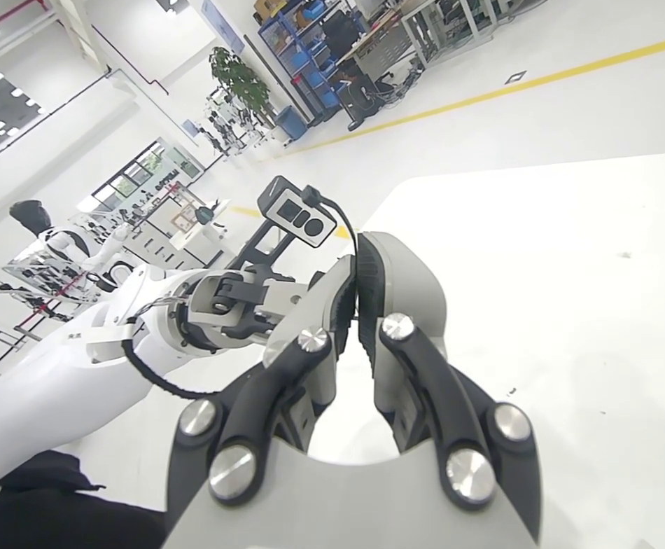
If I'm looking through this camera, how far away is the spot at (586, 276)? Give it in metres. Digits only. 0.35
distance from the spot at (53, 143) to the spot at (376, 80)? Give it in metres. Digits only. 5.12
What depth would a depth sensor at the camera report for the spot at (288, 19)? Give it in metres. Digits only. 4.18
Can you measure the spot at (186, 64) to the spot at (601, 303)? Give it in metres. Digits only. 7.24
